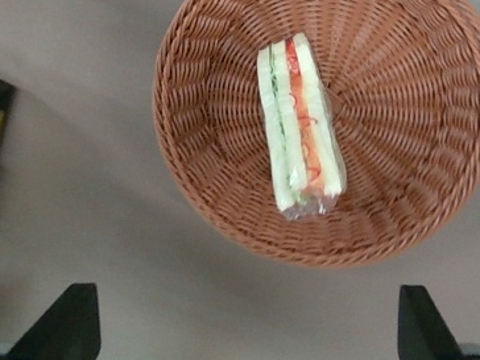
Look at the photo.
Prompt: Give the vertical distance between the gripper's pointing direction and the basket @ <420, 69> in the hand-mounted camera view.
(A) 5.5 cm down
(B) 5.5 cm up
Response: (B) 5.5 cm up

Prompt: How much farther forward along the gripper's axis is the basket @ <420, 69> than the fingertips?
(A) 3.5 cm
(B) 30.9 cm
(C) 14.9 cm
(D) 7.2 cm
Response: (B) 30.9 cm

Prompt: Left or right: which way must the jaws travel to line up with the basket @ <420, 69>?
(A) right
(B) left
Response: (A) right

